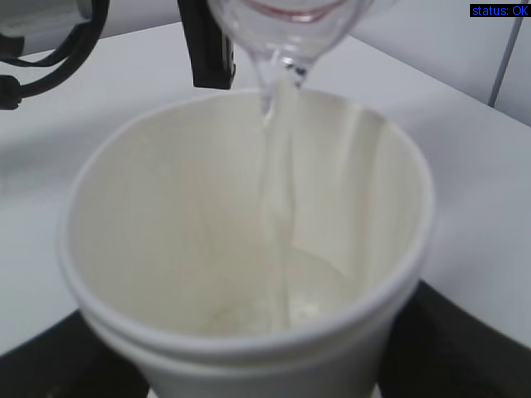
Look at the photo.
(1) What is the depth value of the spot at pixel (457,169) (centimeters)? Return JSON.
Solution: {"estimate_cm": 33}
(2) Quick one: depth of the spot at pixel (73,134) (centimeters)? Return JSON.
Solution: {"estimate_cm": 42}
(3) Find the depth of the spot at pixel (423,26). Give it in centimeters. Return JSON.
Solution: {"estimate_cm": 45}
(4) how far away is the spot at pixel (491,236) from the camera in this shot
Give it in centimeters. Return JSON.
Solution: {"estimate_cm": 27}
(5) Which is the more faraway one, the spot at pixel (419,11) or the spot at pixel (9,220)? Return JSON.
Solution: {"estimate": "spot at pixel (419,11)"}
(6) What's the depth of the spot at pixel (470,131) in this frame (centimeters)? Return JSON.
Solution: {"estimate_cm": 37}
